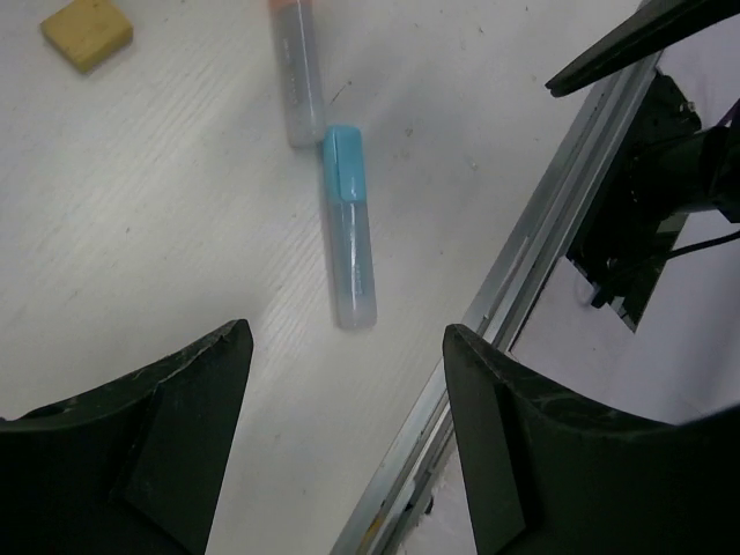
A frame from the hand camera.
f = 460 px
How far from the camera would you say the rail at (531, 274) is?

34.0 centimetres.

Check whether the distance from the camera to the surface at (125, 232) exceeds 30 centimetres.

no

How far is the blue highlighter at (348, 224) away from the surface at (652, 133)?

approx 31.4 centimetres

